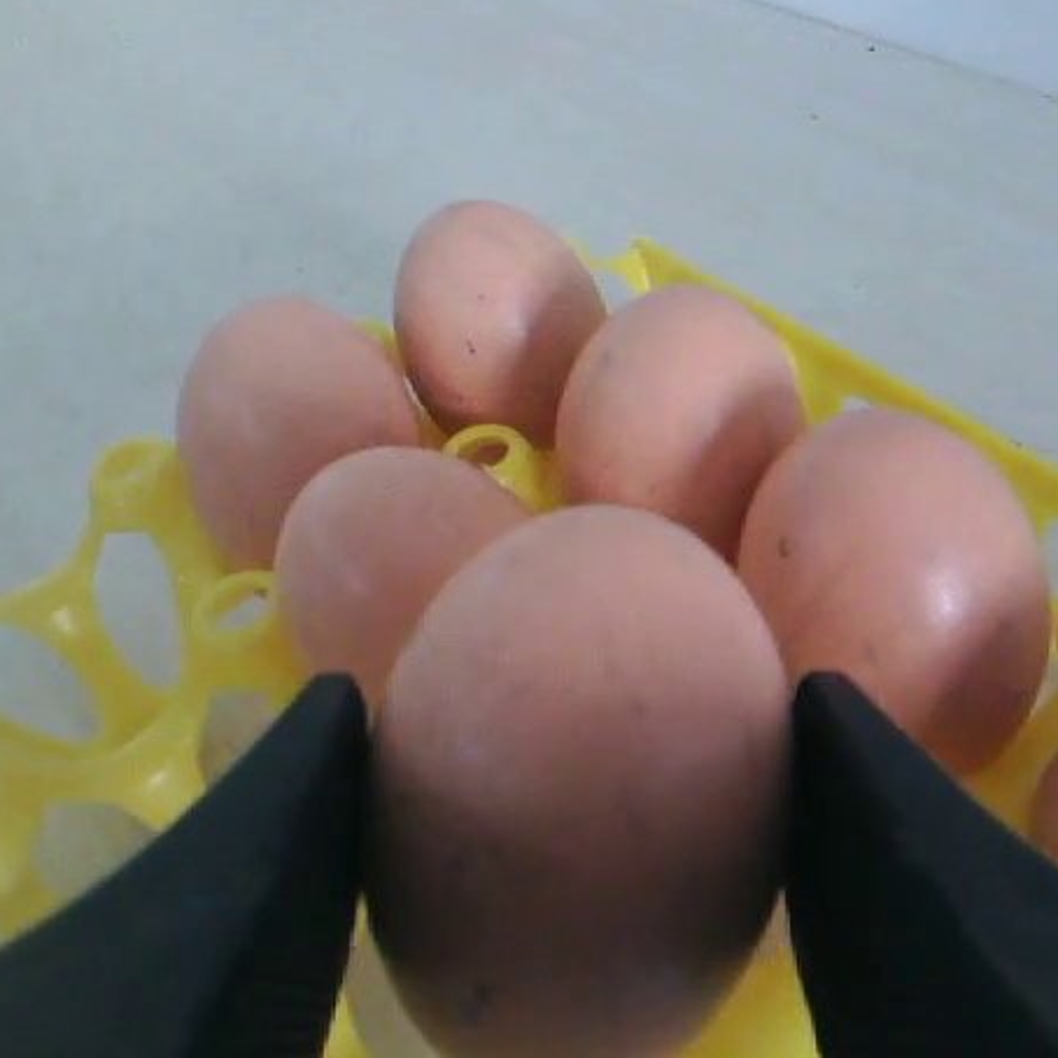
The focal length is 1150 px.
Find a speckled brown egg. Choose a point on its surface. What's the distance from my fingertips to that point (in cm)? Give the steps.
Where the fingertips would meet: at (581, 757), depth ≈ 12.0 cm
Speckled brown egg: at (292, 388), depth ≈ 19.9 cm
Ahead = object depth - fingertip depth = 19.9 - 12.0 = 7.9 cm
Right of the fingertips ≈ -5.0 cm
Down from the fingertips ≈ -4.3 cm
Straight-line distance = √(ahead² + right² + down²) = √(7.9² + (-5.0)² + (-4.3)²) = 10.3 cm
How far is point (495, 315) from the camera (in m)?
0.21
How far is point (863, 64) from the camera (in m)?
0.39
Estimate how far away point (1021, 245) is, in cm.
30.6
